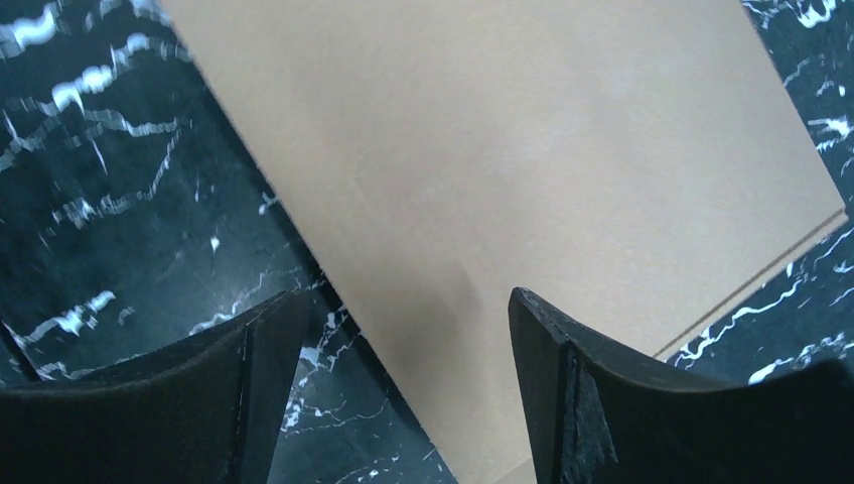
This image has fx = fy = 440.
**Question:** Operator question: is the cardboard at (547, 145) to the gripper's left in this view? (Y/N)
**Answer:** N.

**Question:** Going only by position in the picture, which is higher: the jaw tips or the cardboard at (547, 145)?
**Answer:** The cardboard at (547, 145).

